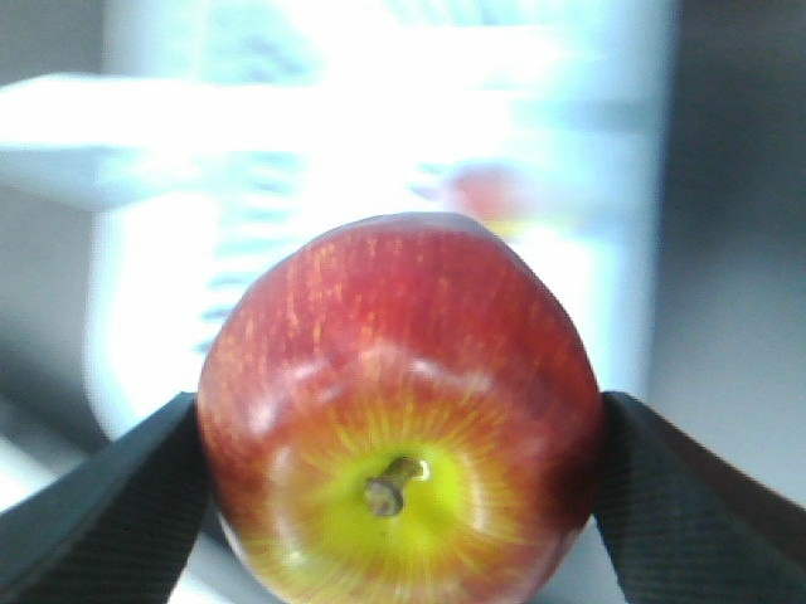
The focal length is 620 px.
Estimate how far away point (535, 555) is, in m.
0.109
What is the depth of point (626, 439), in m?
0.106
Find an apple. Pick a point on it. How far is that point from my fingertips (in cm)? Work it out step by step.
Where the fingertips would meet: at (401, 437), depth ≈ 12.0 cm
Apple: at (401, 414), depth ≈ 10.0 cm
Forward = object depth - fingertip depth = 10.0 - 12.0 = -2.0 cm
Right of the fingertips ≈ 0.0 cm
Down from the fingertips ≈ -0.9 cm
Straight-line distance = sqrt(forward^2 + right^2 + down^2) = sqrt((-2.0)^2 + 0.0^2 + (-0.9)^2) = 2.2 cm
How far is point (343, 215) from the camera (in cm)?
40.5
